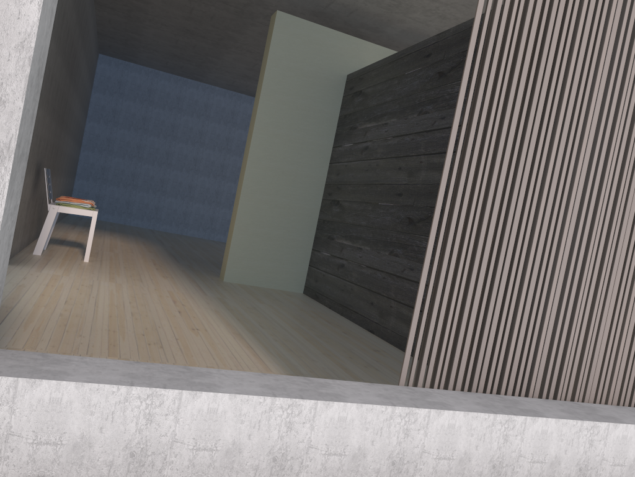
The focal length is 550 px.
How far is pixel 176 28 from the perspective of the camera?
276 inches

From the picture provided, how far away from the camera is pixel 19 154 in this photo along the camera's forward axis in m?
1.13

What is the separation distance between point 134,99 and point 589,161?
8.94 m

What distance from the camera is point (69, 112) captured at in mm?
6228

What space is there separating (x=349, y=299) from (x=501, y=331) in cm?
260

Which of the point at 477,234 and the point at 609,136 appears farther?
the point at 609,136

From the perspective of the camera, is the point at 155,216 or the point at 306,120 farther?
the point at 155,216

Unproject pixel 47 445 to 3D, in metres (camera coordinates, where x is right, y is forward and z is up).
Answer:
(-0.57, 1.15, -0.43)

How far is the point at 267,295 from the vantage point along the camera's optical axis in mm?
4709

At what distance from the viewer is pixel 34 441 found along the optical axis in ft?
3.75

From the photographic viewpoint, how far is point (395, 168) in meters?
4.04

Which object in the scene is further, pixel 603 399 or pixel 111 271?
pixel 111 271

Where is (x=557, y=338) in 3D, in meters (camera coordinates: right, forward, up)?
(0.82, 1.89, -0.34)

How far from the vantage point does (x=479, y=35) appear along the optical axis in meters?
3.35

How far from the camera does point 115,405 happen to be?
3.91 ft

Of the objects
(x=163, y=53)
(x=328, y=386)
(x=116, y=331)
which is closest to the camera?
(x=328, y=386)

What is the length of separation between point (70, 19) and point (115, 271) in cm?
223

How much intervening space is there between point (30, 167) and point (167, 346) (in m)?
2.32

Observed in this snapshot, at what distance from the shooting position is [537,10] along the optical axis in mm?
1730

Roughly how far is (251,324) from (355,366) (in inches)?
32.2

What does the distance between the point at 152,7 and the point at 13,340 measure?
5.28 m

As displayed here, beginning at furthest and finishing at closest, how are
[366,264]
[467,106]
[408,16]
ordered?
1. [408,16]
2. [366,264]
3. [467,106]

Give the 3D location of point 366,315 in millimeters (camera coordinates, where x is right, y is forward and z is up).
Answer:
(359, 4057, -570)
